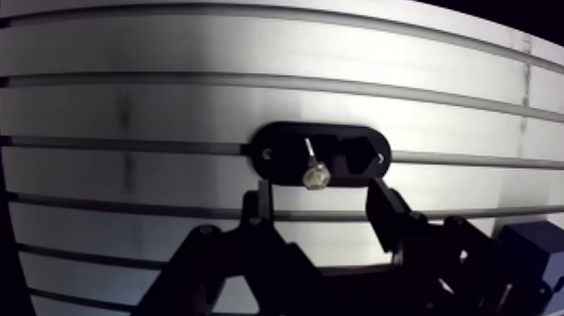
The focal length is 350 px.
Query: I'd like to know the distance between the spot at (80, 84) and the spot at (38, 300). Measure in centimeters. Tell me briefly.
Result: From the spot at (80, 84) to the spot at (38, 300) it is 21.6 centimeters.
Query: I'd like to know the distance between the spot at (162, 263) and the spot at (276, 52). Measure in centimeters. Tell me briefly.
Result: From the spot at (162, 263) to the spot at (276, 52) it is 18.8 centimeters.
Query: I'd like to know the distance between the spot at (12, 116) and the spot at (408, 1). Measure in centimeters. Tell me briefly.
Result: From the spot at (12, 116) to the spot at (408, 1) it is 32.8 centimeters.
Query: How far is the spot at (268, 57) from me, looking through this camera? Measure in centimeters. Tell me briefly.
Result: Measured from the camera, the spot at (268, 57) is 23.7 centimeters away.
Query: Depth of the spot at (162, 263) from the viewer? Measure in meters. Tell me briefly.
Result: Measured from the camera, the spot at (162, 263) is 0.268 meters away.
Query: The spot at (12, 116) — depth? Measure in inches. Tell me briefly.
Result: In camera coordinates, the spot at (12, 116) has a depth of 8.7 inches.
